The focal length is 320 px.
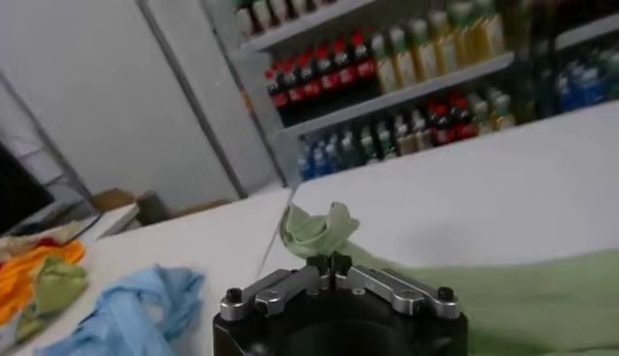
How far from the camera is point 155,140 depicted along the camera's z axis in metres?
2.10

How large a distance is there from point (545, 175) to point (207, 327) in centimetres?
45.9

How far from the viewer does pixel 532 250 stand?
0.31 m

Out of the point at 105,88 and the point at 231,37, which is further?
the point at 105,88

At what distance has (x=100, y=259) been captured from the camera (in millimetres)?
679

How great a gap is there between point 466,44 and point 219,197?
5.911ft

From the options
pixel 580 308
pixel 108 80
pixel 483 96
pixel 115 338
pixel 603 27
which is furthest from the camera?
pixel 108 80

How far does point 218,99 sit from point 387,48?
3.768 ft

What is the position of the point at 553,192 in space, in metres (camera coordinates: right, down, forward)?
(0.285, 0.013, 0.371)

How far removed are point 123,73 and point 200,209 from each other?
1.01 m

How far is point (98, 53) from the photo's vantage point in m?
1.87

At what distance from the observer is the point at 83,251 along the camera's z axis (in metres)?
0.77

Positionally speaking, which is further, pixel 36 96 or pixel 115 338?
pixel 36 96

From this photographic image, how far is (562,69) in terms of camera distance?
3.845 ft

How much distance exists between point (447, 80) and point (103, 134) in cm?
215.5

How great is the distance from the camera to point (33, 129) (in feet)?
7.08

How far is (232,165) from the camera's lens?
7.047ft

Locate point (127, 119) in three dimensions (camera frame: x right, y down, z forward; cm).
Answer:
(-120.8, -40.1, 205.4)

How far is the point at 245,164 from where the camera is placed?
2.13 m

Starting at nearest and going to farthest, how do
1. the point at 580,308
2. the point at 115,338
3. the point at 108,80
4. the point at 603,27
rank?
the point at 580,308 < the point at 115,338 < the point at 603,27 < the point at 108,80

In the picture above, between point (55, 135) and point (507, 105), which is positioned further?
point (55, 135)

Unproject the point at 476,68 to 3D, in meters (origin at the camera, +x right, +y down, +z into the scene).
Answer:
(0.564, -0.388, 1.084)

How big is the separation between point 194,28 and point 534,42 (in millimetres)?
1597
